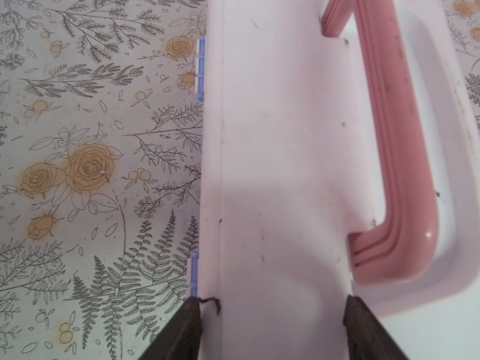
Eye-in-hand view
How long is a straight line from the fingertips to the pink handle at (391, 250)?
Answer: Roughly 1.9 in
